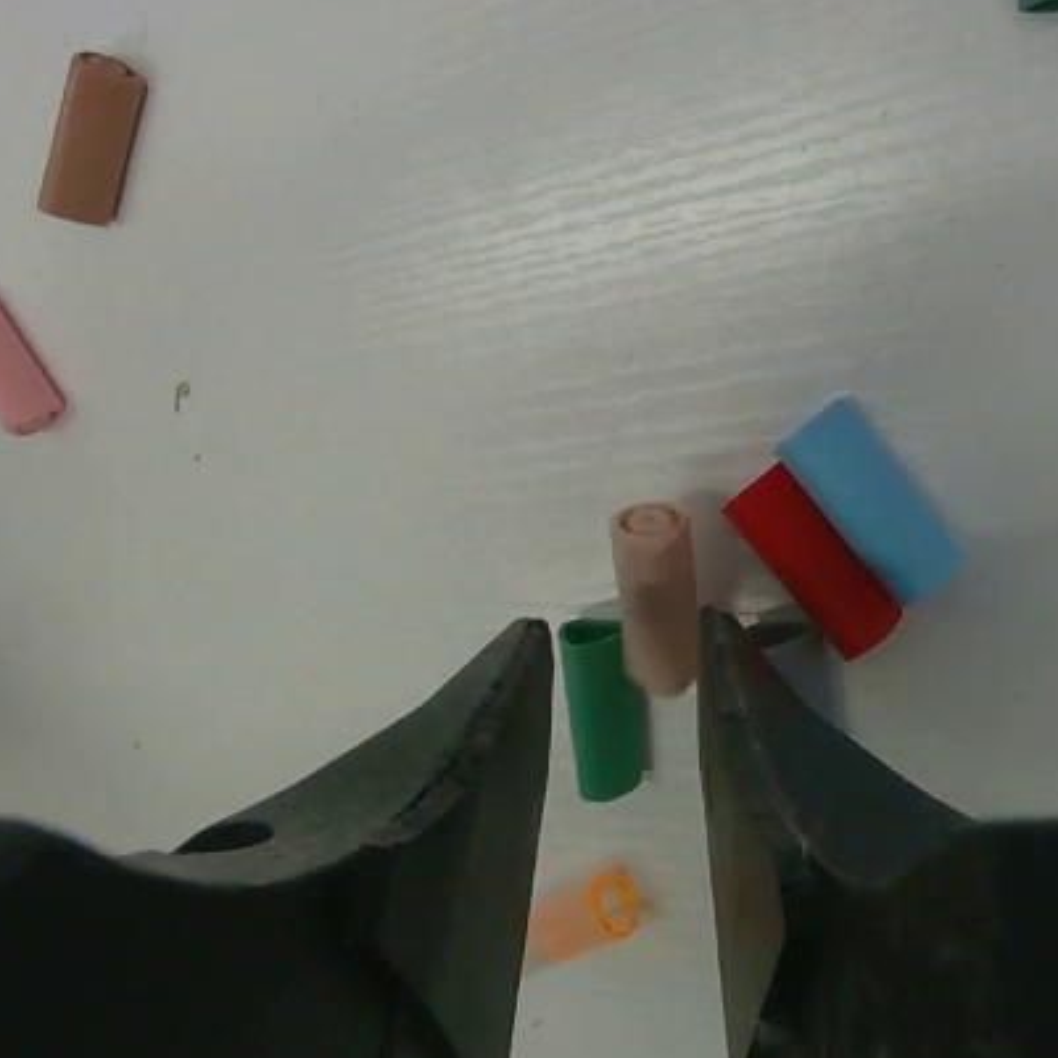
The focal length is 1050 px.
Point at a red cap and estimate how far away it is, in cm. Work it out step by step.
Position in the image: (813, 560)
Endpoints: (749, 486), (880, 641)
Size in pixels = √((880 − 749)² + (641 − 486)²) = 203 px
Physical size ≈ 3.0 cm
Depth = focal length × physical size / size in pixels = 1050 × 3.0 / 203 = 15.5 cm
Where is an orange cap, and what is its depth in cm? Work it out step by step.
Position in the image: (589, 914)
Endpoints: (568, 892), (595, 949)
Size in pixels = √((595 − 568)² + (949 − 892)²) = 63 px
Physical size ≈ 1.2 cm
Depth = focal length × physical size / size in pixels = 1050 × 1.2 / 63 = 20.0 cm
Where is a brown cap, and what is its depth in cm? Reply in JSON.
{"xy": [91, 135], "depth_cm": 19.3}
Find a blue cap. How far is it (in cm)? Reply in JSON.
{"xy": [871, 497], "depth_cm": 14.9}
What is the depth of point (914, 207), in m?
0.145
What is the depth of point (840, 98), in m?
0.145
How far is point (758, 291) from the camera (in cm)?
15.6
